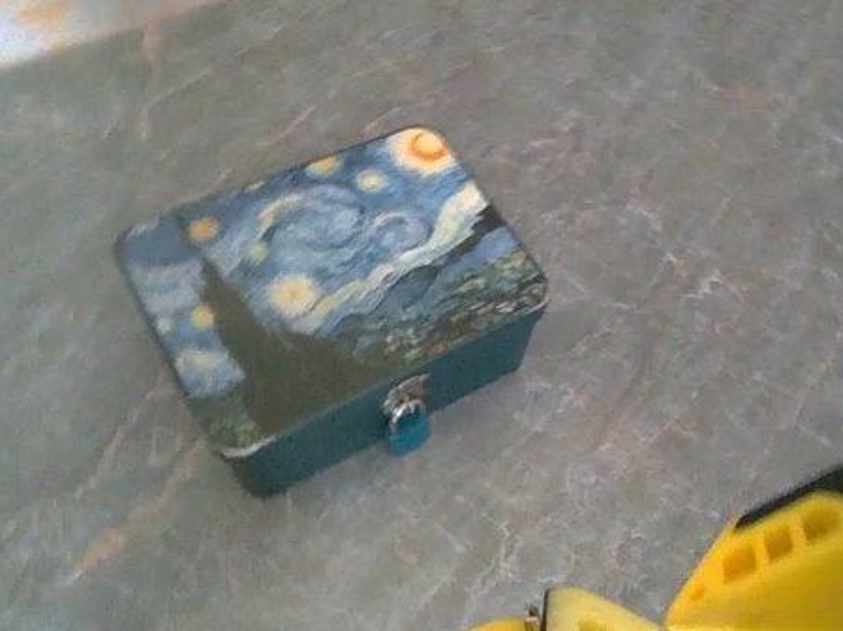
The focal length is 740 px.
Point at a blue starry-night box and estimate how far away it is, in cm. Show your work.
Pixel: (335, 295)
Edge pixels: (178, 384), (504, 221)
Size in the image = √((504 − 178)² + (384 − 221)²) = 364 px
Physical size ≈ 17.3 cm
Distance = focal length × physical size ÷ size in the image = 740 × 17.3 ÷ 364 = 35.2 cm
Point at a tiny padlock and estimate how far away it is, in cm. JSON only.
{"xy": [404, 419], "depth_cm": 37.4}
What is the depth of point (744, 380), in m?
0.452
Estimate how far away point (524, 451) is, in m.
0.407
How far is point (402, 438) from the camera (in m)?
0.380
